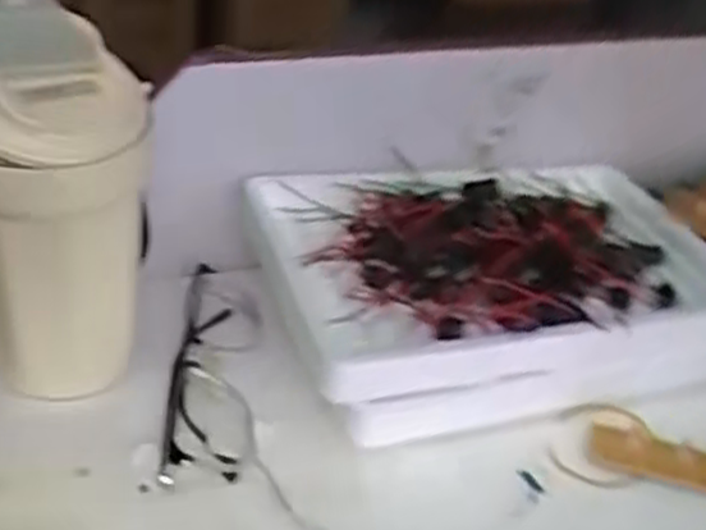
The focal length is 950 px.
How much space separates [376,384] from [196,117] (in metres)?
0.179

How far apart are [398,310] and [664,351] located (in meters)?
0.138

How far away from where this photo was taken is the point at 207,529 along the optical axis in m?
0.398

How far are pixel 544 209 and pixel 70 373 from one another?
0.283 meters

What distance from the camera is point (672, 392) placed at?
504 millimetres

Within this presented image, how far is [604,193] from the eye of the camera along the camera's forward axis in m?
0.549

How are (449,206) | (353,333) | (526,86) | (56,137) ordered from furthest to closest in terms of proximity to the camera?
(526,86), (449,206), (353,333), (56,137)

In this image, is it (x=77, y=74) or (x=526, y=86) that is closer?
(x=77, y=74)

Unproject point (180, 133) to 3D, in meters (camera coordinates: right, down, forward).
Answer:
(-0.093, -0.071, 0.508)

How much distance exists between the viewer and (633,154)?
69.8cm

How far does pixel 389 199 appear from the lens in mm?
515

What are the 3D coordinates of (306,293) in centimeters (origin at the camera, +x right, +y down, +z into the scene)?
(-2.2, 1.4, 45.2)

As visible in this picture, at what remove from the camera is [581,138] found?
643 millimetres

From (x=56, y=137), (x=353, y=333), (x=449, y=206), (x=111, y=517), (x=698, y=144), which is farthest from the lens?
(x=698, y=144)

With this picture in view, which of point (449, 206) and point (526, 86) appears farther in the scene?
point (526, 86)

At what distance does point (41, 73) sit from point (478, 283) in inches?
8.78

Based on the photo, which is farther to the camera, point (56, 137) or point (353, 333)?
point (353, 333)

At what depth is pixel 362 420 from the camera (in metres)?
0.428

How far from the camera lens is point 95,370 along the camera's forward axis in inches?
21.34

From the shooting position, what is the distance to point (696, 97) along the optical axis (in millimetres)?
678

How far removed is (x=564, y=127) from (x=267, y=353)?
270 millimetres

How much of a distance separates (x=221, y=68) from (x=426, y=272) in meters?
0.145

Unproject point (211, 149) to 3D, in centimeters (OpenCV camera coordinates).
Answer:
(-8.0, -6.6, 53.7)
